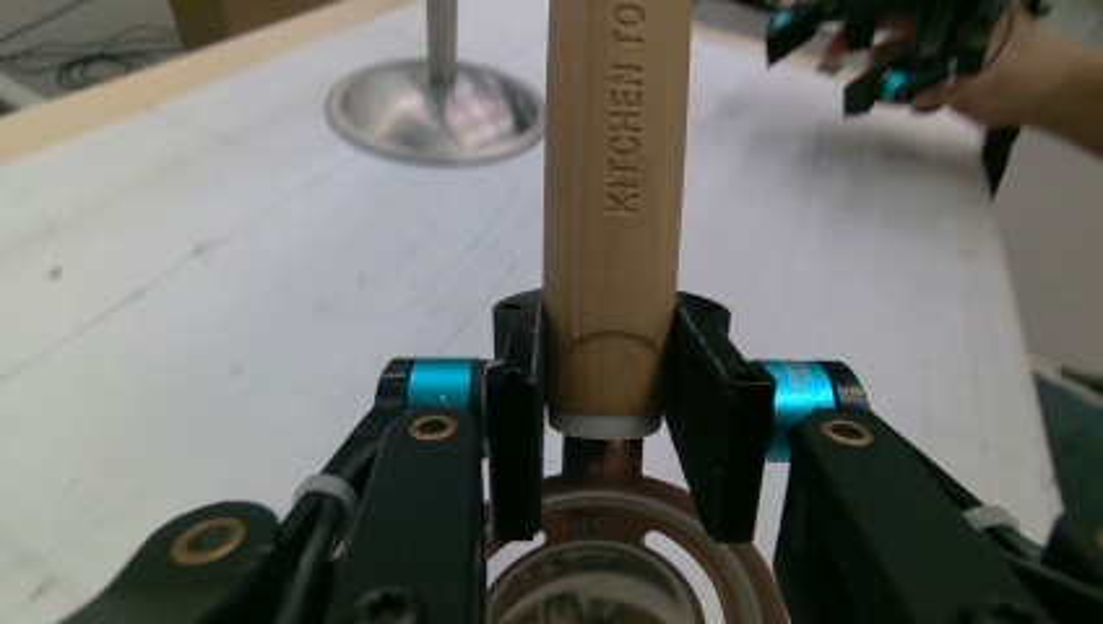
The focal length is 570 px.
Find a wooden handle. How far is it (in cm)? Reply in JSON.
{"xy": [612, 196], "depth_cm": 9.0}
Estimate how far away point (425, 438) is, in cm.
6.8
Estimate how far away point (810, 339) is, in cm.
27.0
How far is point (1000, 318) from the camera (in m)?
0.300
